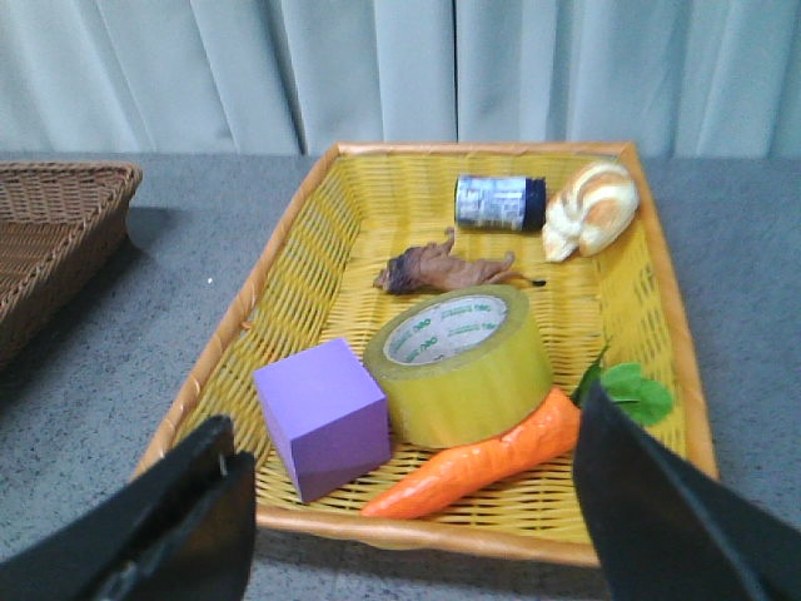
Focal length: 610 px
Q: Suppose a light puff of air blows the tape slightly toward the camera's left. Do the tape and the purple block located at 323,417 end up closer together or further apart?
A: closer together
Q: Suppose the photo is turned upside down. Does the toy carrot end up nearer the top than the tape?
A: yes
Q: If the purple block located at 323,417 tows the toy carrot behind it, which way is the pair heading in the image, left or right?
A: left
Q: Would an arrow drawn from the gripper pointing away from the toy carrot aim to the left or right?
A: left
